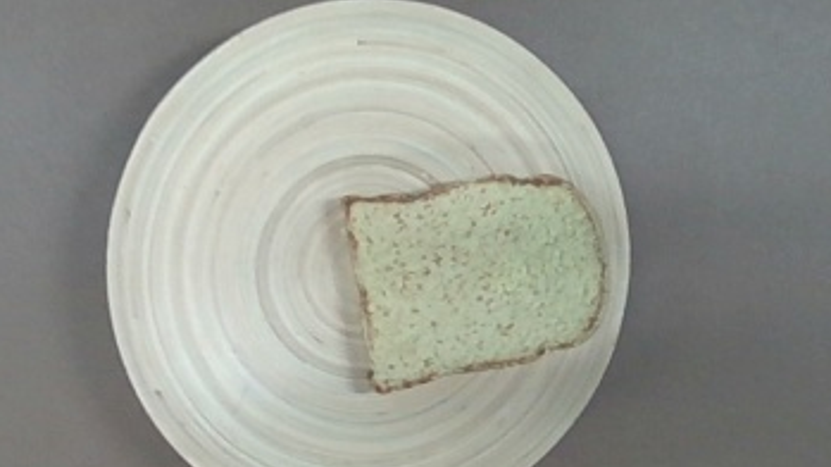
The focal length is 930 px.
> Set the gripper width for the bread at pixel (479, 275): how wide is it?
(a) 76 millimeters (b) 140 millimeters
b
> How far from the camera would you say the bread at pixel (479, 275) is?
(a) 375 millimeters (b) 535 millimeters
b
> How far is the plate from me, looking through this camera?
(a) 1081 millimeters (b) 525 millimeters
b
